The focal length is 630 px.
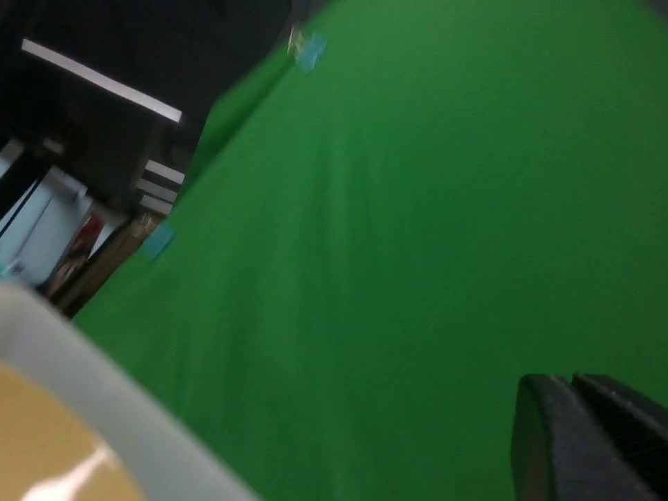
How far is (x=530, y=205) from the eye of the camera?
658mm

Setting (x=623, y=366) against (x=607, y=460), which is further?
(x=623, y=366)

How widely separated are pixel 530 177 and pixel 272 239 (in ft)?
0.908

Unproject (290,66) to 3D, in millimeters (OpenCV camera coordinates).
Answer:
(-46, -195, 670)

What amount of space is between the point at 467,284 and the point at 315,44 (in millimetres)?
298

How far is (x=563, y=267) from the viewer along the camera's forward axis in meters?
0.658

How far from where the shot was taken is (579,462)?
0.087 m

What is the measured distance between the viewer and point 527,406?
4.27 inches

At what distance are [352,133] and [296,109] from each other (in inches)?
2.58

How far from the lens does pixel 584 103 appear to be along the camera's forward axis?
64.5cm

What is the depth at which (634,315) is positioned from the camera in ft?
2.145

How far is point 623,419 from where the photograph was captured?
9.7cm

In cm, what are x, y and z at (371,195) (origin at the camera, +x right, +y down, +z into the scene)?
(3.9, -5.7, 65.5)

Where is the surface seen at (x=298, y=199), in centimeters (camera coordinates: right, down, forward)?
(-3.7, -5.4, 65.7)

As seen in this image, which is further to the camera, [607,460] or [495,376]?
[495,376]

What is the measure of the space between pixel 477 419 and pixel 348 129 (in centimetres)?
33.2

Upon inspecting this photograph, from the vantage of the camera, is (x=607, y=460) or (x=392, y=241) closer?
(x=607, y=460)

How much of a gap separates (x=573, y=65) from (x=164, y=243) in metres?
0.456

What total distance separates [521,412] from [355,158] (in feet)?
1.829

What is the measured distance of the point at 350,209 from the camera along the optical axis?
652 mm

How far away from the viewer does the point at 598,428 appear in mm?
94
